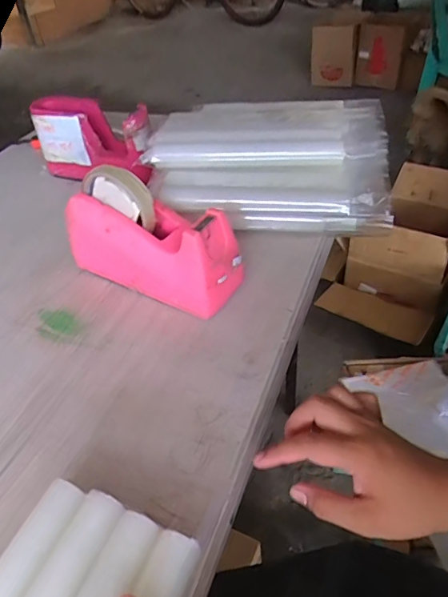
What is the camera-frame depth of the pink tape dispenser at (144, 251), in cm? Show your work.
Opposite edges: (67, 203), (242, 280)
Real size parallel to the image plane ≈ 19.6 cm
Apparent size = sqrt((242 - 67)^2 + (280 - 203)^2) = 191 px
Focal length ≈ 470 px
Depth = focal length * real size / apparent size = 470 * 19.6 / 191 = 48.2 cm
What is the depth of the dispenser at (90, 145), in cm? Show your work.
Opposite edges: (34, 129), (150, 129)
Real size parallel to the image plane ≈ 16.1 cm
Apparent size = 150 - 34 = 116 px
Depth = focal length * real size / apparent size = 470 * 16.1 / 116 = 65.2 cm
